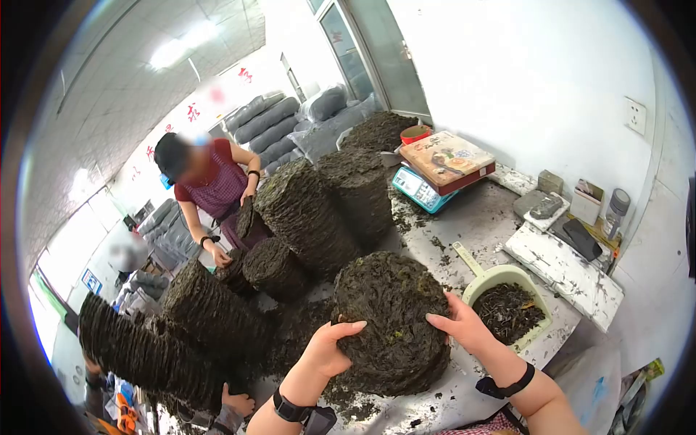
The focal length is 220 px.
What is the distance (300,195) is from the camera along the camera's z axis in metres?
0.55

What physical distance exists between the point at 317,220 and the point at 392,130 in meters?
0.91

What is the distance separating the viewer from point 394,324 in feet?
1.03

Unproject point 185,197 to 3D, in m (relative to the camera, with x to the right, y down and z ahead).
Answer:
(-0.904, -0.151, 0.858)

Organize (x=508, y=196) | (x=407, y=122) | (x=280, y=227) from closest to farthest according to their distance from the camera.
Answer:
1. (x=280, y=227)
2. (x=508, y=196)
3. (x=407, y=122)

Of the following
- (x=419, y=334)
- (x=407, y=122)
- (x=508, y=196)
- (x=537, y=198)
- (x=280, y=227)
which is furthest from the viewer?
(x=407, y=122)

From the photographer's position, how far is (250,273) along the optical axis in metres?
0.70

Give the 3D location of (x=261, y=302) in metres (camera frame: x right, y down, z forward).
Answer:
(-0.437, 0.318, 0.840)

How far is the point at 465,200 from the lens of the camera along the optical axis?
87.3 cm

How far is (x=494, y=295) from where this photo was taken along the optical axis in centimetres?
50.1

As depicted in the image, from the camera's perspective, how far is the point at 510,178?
0.82m

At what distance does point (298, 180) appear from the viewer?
532mm

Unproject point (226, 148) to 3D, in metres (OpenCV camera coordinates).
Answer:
(-0.714, -0.411, 0.941)

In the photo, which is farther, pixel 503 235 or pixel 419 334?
pixel 503 235

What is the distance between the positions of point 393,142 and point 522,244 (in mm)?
914

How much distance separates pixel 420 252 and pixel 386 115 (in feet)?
3.22

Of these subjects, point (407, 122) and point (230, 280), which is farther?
point (407, 122)

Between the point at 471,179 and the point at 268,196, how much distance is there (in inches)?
27.49

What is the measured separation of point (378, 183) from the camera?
25.75 inches

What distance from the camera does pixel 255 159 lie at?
1084 millimetres

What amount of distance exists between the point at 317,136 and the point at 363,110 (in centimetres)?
44.6

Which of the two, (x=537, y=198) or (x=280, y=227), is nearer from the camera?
(x=280, y=227)

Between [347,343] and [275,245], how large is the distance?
585 mm
